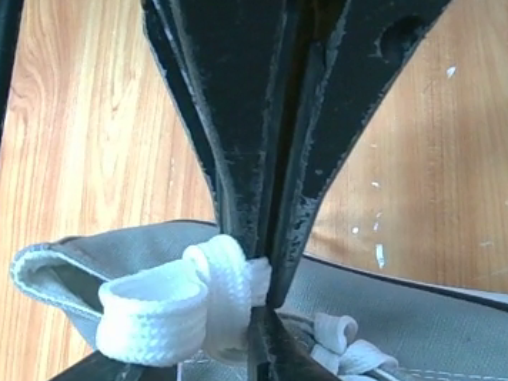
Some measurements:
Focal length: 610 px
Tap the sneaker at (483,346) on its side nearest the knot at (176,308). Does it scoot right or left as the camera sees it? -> right
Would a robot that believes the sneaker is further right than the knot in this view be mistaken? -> no
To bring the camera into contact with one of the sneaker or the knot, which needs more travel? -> the sneaker
